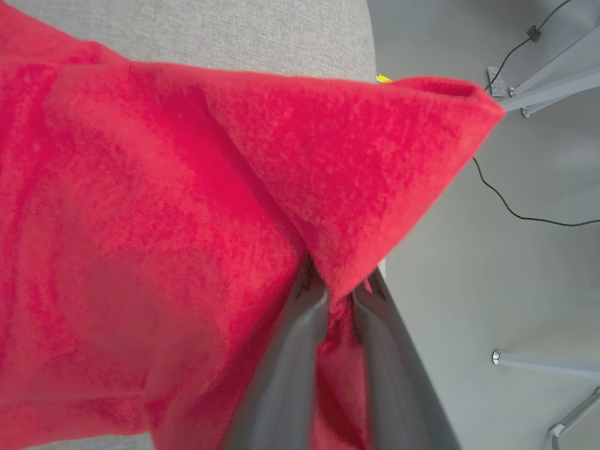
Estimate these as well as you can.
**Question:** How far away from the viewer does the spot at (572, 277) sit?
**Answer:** About 949 millimetres.

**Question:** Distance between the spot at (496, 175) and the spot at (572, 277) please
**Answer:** About 475 millimetres.

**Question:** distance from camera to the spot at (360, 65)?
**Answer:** About 259 millimetres.

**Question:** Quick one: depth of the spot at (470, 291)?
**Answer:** About 808 millimetres.

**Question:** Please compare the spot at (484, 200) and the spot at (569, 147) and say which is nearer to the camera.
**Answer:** The spot at (484, 200).

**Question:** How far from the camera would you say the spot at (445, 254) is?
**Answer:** About 794 millimetres.

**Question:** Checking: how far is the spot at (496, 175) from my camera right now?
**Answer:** About 868 millimetres.

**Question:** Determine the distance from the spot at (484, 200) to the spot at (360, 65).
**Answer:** About 772 millimetres.

